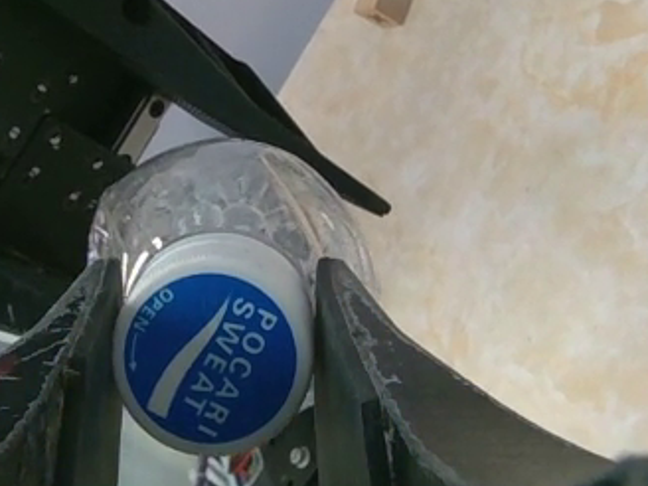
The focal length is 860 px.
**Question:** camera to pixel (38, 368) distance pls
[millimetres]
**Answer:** 94 mm from the camera.

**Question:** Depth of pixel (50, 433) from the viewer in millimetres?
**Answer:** I'd say 82 mm.

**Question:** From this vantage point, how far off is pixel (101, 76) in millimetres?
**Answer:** 234 mm.

